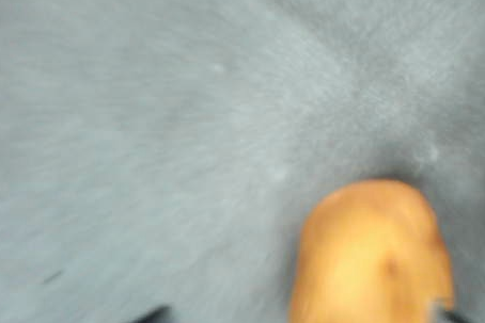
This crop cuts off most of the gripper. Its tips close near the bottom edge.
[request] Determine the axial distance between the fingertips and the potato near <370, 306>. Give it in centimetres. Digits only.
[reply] 1.6
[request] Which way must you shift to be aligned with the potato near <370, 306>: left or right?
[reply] right
